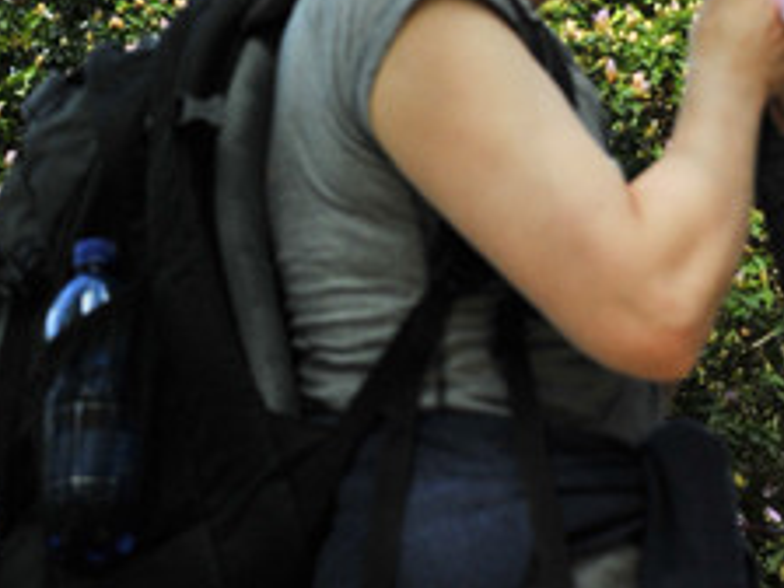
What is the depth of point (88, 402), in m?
1.764
